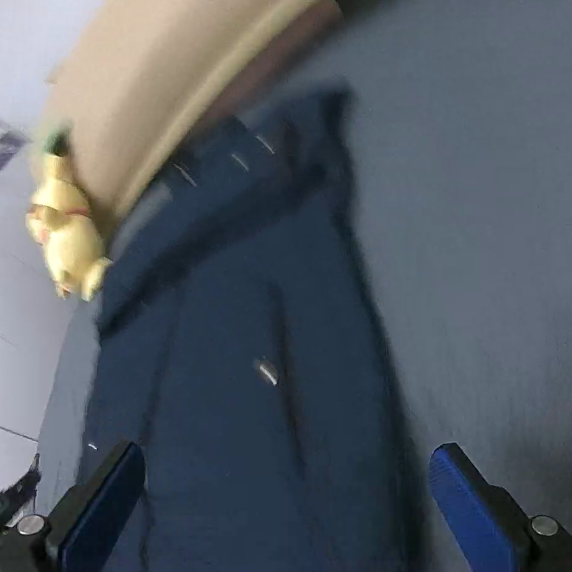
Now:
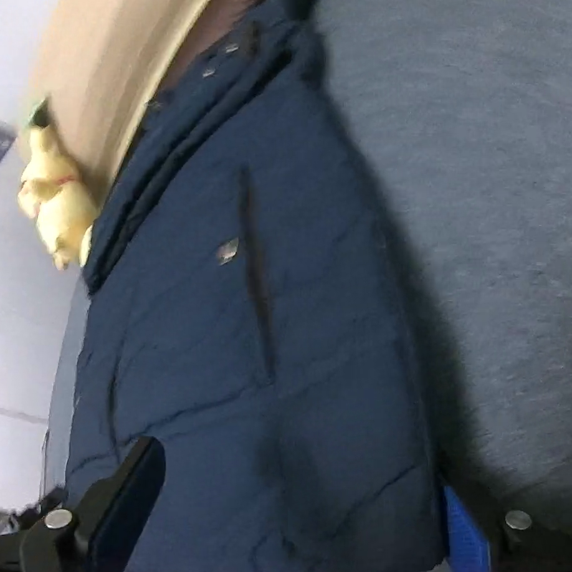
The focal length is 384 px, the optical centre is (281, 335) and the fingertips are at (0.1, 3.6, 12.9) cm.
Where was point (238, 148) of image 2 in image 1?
[272, 264]
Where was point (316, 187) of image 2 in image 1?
[342, 337]
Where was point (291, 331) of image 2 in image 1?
[315, 444]
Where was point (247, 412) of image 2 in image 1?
[279, 491]
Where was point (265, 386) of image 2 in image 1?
[295, 479]
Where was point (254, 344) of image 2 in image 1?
[286, 447]
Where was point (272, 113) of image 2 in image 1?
[304, 241]
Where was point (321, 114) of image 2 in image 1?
[348, 264]
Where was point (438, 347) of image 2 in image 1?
[423, 451]
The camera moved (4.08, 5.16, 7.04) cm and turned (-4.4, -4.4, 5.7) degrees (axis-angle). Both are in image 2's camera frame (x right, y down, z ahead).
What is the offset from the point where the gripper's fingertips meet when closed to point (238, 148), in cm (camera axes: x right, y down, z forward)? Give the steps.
In image 1: (272, 264)
Lens distortion: too large to triangulate
Depth ≈ 27.3 cm
Right of the camera ≈ -3.4 cm
Down from the camera ≈ -14.6 cm
From the fingertips = (right, down, depth) - fingertips = (-3.4, -14.6, 27.3) - (0.1, 3.6, 12.9) = (-3.5, -18.2, 14.4) cm
Between the fingers? no
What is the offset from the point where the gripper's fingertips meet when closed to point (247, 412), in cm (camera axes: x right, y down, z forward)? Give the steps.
In image 1: (279, 491)
Lens distortion: small
Without the rotation = (279, 491) rotated by (4.4, 4.4, -5.7) degrees = (322, 456)
Parallax in x = 322 - 247 = 75 px
Pixels from centre = 322 - 281 = 41 px
Depth = (focal length · move right - pixels from centre · move ahead) / parallax = (384 · 4.08 - 41 · 7.04) / 75 = (1566.72 - 288.64) / 75 = 1278.08 / 75 = 17.0 cm
Right of the camera = (x - centre x) · depth / focal length = (247 - 281) · 17.0 / 384 = -1.5 cm
Down from the camera = (y - centre y) · depth / focal length = (412 - 335) · 17.0 / 384 = 3.4 cm
From the fingertips = (right, down, depth) - fingertips = (-1.5, 3.4, 17.0) - (0.1, 3.6, 12.9) = (-1.6, -0.2, 4.1) cm
Between the fingers? no
